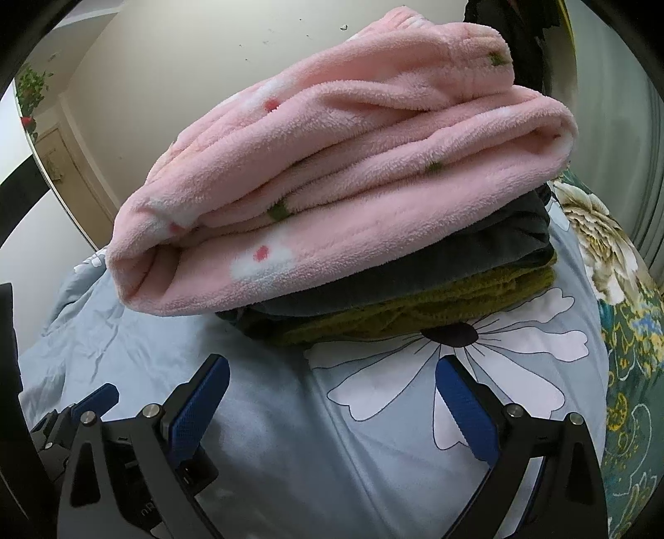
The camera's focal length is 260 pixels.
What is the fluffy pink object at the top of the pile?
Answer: A folded fleece blanket or garment
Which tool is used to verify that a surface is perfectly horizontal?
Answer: A spirit level
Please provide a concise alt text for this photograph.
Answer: A gripper faces a stack of folded soft fabrics resting on patterned bedding.
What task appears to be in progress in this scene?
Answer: The gripper appears to be handling or stacking folded textiles on a bed.
Is the spot at pixel column 366, row 171 farther from the camera than the olive green knit at column 415, row 307? (Y/N)
Answer: N
